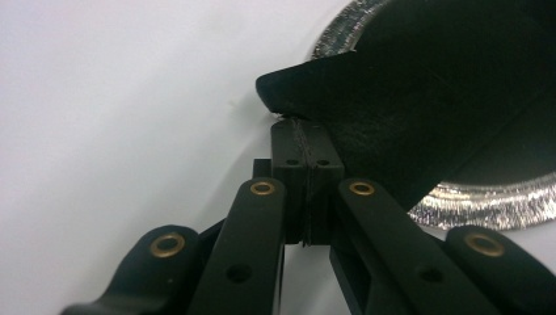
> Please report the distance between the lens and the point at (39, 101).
11.9 centimetres
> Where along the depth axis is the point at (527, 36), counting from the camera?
12.1 centimetres
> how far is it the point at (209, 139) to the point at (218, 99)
1.9 centimetres
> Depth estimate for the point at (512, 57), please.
11.7 centimetres
